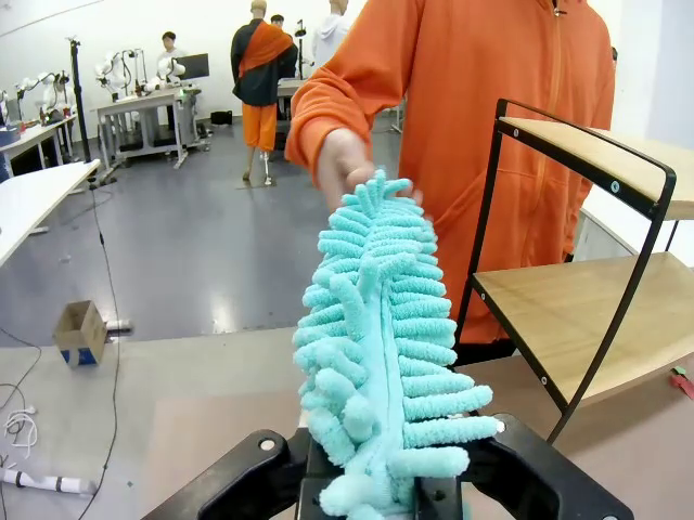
**Camera-to-surface at (238, 218) range, in cm?**
The depth is 315cm.

**Which is farther out, the small cardboard box near (80, 330) or the surface at (114, 137)?**
I think the surface at (114, 137).

**Find the depth of the surface at (163, 470). Report lengths in cm.**
Its depth is about 37cm.

**What is the true 3D distance from the small cardboard box near (80, 330) to the surface at (163, 470), in cm?**
Roughly 161cm in a straight line.

**Which one is more distant from the lens: the surface at (219, 263) or the surface at (271, 43)?**
The surface at (271, 43) lies farther out.

**Need the farther of the surface at (138, 259) and the surface at (554, 295) from the camera.**
the surface at (138, 259)

